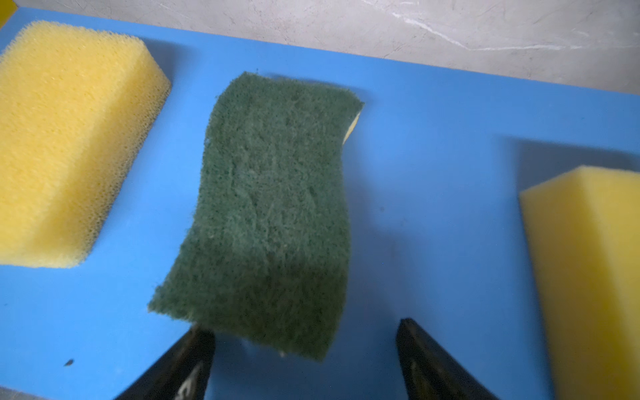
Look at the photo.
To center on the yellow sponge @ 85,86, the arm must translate left.
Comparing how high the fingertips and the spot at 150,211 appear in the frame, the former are lower.
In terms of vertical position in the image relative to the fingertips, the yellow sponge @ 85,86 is further up.
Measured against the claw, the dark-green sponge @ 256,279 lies left.
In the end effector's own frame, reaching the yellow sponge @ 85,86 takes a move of 10.6 cm to the left, 8.5 cm up and 6.1 cm forward.
